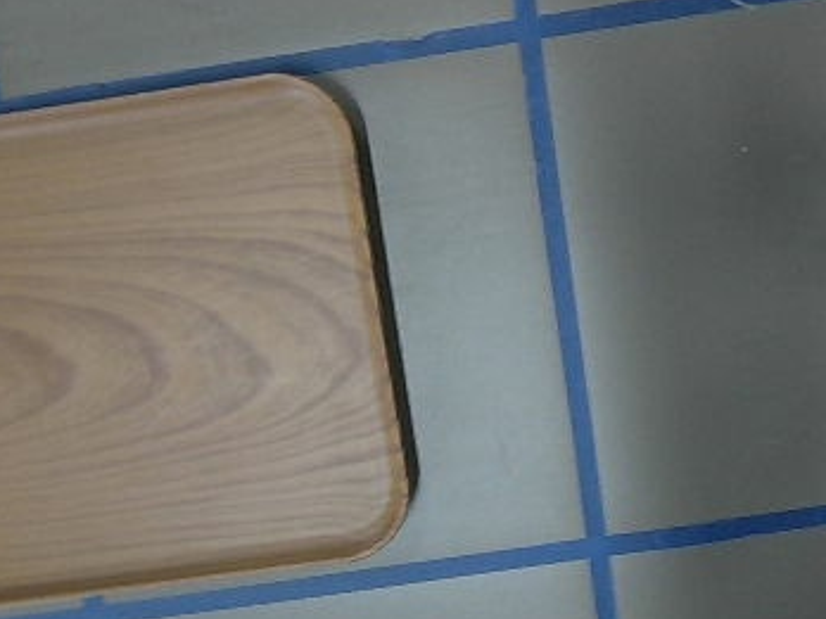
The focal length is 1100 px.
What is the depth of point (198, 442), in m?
0.517
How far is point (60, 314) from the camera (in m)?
0.509
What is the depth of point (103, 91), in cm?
49.4
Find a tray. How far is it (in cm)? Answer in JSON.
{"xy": [98, 366], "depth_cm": 51.2}
